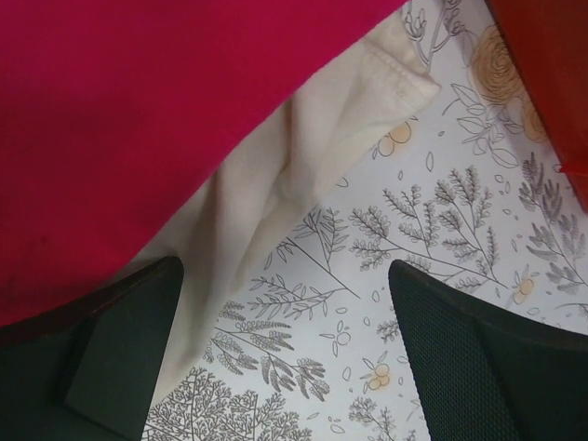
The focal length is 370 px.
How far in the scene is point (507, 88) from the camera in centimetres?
19.0

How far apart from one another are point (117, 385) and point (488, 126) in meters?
0.201

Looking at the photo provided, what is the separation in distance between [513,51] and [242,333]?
0.635ft

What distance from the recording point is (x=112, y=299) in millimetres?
97

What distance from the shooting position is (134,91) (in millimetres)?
100

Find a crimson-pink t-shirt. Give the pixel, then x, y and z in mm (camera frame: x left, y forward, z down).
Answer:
(135, 118), at (45, 101, -29)

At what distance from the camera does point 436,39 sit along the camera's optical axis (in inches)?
6.76

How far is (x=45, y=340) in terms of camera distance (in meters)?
0.067

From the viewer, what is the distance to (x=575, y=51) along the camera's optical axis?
0.154 meters

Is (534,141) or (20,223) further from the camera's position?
(534,141)

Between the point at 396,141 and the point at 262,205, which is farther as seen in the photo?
the point at 396,141

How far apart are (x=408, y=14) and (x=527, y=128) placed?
0.307 ft

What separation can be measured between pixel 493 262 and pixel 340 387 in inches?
4.59

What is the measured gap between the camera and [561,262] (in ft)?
0.768

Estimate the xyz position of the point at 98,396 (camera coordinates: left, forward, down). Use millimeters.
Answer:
(47, 84, 42)

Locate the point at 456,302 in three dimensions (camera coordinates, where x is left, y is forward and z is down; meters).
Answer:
(-0.043, 0.097, 0.022)

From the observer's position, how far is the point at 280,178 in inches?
6.08

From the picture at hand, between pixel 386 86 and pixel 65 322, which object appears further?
pixel 386 86

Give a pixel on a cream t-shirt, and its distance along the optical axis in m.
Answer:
(265, 193), 0.151 m
